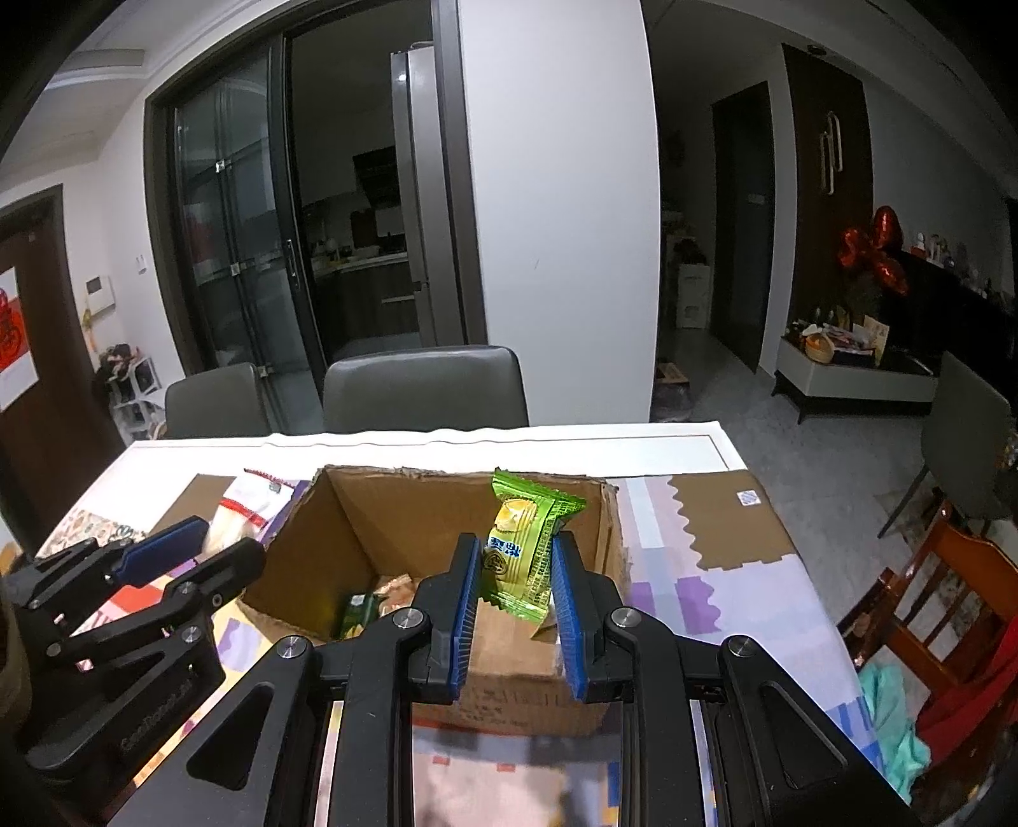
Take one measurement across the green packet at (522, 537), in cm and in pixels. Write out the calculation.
Real size ≈ 4.2 cm
Edges: (499, 607), (540, 485)
Size in the image = sqrt((540 - 499)^2 + (607 - 485)^2) = 129 px
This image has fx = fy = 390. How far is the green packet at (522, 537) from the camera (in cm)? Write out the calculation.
Distance = focal length * real size / size in the image = 390 * 4.2 / 129 = 12.7 cm
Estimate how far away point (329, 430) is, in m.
0.68
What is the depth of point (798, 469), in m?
1.52
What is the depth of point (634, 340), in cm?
130.3
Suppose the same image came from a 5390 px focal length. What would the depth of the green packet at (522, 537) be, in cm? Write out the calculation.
Distance = focal length * real size / size in the image = 5390 * 4.2 / 129 = 175.5 cm
